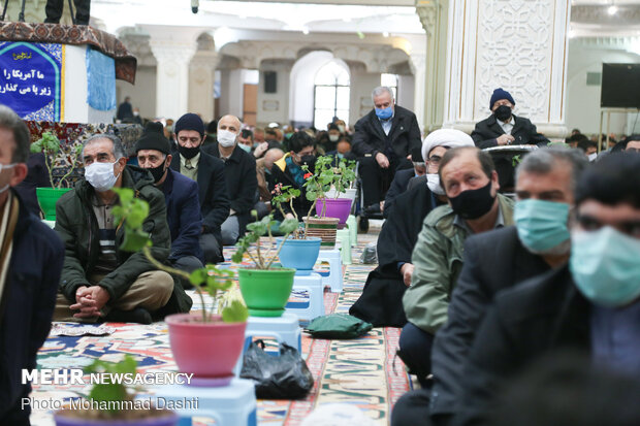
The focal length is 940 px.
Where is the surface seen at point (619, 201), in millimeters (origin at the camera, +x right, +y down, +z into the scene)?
(523, -20, 1643)

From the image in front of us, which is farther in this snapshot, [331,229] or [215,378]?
[331,229]

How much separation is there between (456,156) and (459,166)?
0.05m

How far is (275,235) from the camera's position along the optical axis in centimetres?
1011

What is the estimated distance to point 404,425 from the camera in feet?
8.55

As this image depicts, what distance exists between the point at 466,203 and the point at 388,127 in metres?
6.08

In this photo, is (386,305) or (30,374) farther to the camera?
(386,305)

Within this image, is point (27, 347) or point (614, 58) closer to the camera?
point (27, 347)

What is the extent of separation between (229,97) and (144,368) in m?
25.7

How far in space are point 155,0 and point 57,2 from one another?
43.4 feet

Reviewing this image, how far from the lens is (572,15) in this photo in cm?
1772

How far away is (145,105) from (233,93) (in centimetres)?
290

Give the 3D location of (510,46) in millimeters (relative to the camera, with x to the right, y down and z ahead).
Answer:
(1710, -1492, 8461)

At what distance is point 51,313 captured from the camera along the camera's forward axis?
2.57 meters

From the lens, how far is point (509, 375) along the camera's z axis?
1888 mm

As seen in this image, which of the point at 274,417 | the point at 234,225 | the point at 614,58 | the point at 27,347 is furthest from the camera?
the point at 614,58

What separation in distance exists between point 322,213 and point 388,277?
2585 mm

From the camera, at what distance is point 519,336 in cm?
188

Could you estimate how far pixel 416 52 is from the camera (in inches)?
886

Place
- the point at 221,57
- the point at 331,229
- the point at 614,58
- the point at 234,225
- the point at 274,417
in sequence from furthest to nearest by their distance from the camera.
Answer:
the point at 221,57 → the point at 614,58 → the point at 234,225 → the point at 331,229 → the point at 274,417

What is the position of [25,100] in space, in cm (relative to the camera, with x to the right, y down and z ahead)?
(-215, -82, 689)

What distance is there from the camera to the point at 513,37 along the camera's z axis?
8453 millimetres

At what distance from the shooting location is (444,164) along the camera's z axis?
3127 mm
